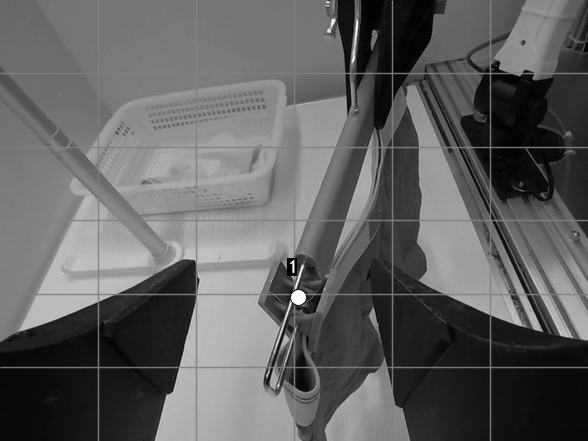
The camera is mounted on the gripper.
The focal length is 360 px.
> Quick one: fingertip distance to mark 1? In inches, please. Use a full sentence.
The Euclidean distance from the gripper fingertips to mark 1 is 0.7 in.
